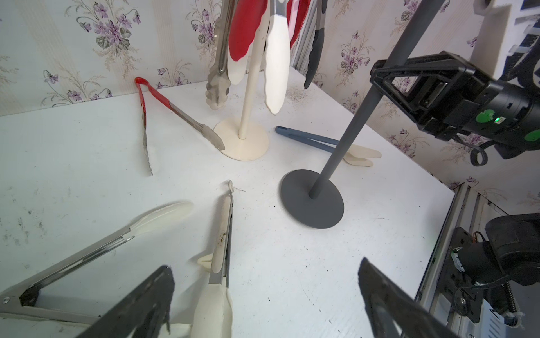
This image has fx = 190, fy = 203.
farther of the point at (x=373, y=214) and the point at (x=365, y=48)	The point at (x=365, y=48).
the point at (x=365, y=48) → the point at (x=64, y=66) length	33.2 inches.
the point at (x=350, y=104) to the point at (x=373, y=214) straight line	19.5 inches.
the point at (x=315, y=157) camera depth	19.7 inches.
camera-to-point at (x=350, y=104) distance	30.6 inches.
the point at (x=322, y=311) / the point at (x=207, y=71) distance	25.4 inches.
camera range to the point at (x=207, y=71)	23.8 inches.
